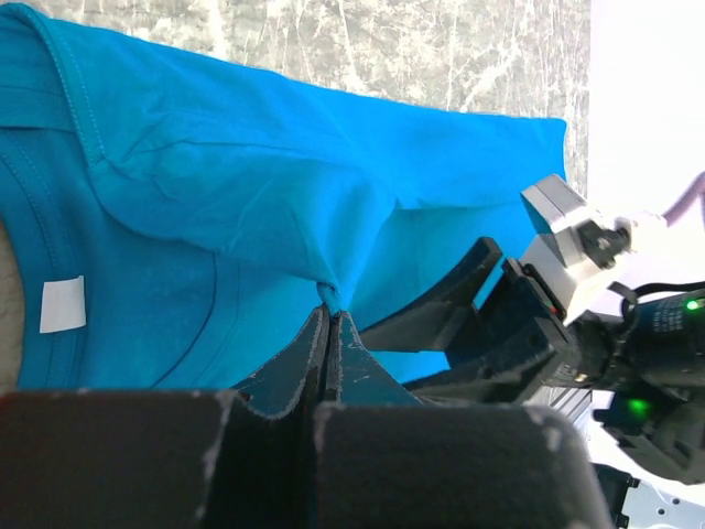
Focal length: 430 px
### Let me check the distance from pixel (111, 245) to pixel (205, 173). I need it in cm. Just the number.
6.3

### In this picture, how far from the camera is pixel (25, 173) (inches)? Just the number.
7.6

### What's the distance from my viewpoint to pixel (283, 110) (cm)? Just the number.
28.0

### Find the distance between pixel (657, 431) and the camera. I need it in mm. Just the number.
289

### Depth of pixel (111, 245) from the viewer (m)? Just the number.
0.222

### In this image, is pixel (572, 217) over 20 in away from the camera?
No

